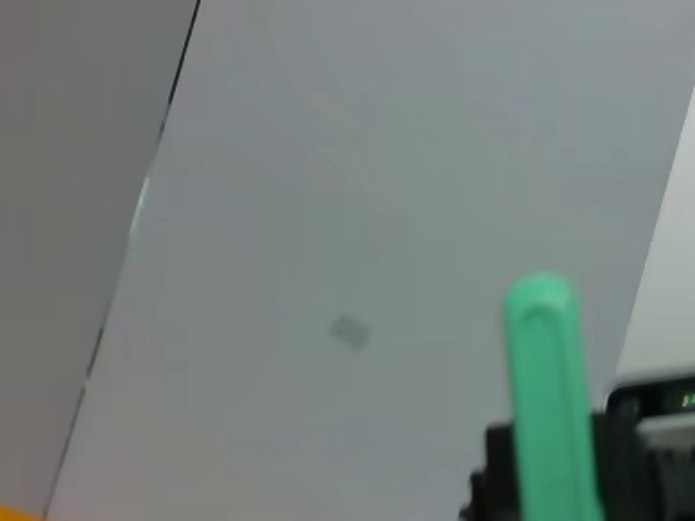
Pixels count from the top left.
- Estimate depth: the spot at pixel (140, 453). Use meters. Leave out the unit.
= 0.874
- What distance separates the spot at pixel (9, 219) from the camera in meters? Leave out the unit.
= 0.715
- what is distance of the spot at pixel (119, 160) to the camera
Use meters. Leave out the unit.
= 0.841
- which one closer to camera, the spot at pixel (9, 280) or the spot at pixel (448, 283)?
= spot at pixel (9, 280)
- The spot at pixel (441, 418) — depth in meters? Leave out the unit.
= 0.841
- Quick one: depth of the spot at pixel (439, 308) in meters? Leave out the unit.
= 0.854
